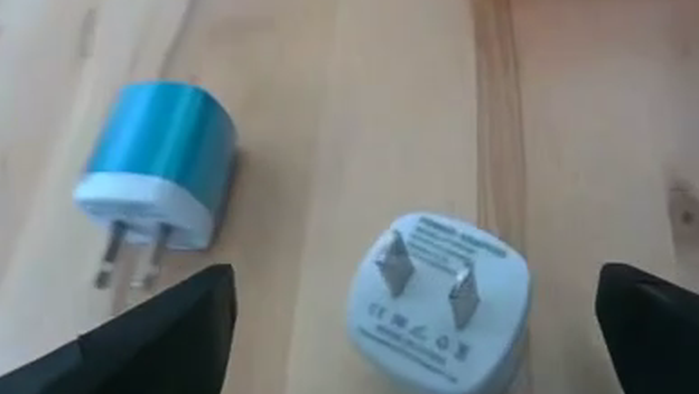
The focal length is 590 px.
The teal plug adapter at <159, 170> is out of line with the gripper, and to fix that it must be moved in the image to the right.
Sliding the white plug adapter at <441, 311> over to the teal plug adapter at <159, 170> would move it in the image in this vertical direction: up.
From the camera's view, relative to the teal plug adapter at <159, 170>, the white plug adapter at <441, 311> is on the right.
